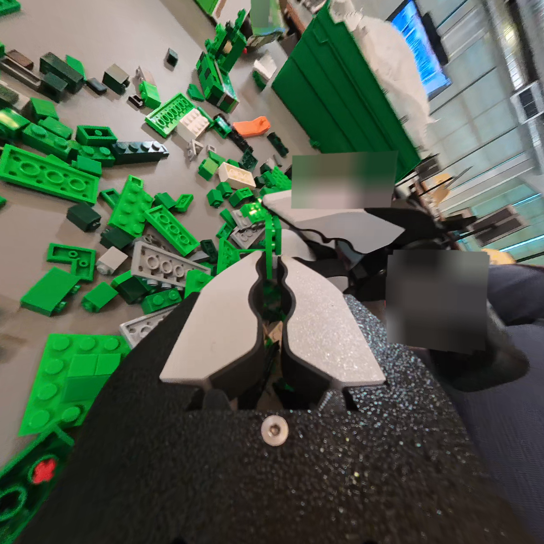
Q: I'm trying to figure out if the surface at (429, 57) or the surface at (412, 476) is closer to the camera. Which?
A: Pretty sure it's the surface at (412, 476).
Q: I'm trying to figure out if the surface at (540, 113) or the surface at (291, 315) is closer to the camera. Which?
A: Pretty sure it's the surface at (291, 315).
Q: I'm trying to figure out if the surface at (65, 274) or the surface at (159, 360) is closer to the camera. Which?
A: Pretty sure it's the surface at (159, 360).
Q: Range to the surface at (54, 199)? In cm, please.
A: The camera is 10.7 cm from the surface at (54, 199).
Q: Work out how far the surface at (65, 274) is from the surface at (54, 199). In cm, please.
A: My estimate is 4.2 cm.
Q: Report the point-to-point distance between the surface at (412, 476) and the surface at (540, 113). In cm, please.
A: 691.8 cm or so.
